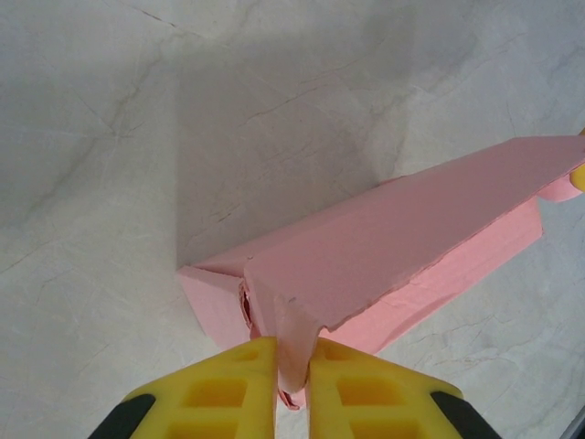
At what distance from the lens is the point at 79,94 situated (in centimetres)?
17.4

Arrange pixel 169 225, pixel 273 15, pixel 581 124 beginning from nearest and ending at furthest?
pixel 169 225 < pixel 273 15 < pixel 581 124

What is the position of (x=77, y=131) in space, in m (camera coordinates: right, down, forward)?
(-0.102, -0.044, 0.173)

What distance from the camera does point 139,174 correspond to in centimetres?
18.6

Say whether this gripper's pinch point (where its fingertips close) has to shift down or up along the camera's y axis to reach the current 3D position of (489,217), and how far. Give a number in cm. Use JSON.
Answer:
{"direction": "up", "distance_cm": 3.6}

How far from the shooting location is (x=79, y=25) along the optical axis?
0.176 meters

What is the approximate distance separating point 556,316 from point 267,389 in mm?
415

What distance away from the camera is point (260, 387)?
66 millimetres

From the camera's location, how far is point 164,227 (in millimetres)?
190

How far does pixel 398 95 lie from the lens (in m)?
0.274

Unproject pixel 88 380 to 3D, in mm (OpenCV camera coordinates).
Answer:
(-96, 77, 171)

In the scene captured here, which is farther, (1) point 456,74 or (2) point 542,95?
(2) point 542,95

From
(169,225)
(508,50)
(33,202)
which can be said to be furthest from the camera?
(508,50)

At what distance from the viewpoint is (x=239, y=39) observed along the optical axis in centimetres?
21.5

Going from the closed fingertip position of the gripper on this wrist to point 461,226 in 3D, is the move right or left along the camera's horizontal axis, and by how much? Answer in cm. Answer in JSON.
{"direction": "right", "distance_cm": 5.1}

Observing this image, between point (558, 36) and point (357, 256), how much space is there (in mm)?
453

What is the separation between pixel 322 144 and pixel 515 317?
254 mm

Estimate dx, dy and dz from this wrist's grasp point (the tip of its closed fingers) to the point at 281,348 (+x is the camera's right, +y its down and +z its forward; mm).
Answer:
(-2, -2, -1)

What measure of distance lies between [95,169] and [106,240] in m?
0.035

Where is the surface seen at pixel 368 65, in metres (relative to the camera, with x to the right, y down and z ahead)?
(0.060, -0.114, 0.262)

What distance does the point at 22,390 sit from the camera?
6.26 inches

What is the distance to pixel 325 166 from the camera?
0.786ft

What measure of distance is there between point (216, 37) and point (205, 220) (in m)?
0.107

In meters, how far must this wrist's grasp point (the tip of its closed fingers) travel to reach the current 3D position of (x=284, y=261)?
0.026

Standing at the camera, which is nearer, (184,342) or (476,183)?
(476,183)

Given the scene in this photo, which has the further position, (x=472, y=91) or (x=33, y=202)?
(x=472, y=91)

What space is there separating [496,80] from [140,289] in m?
0.354
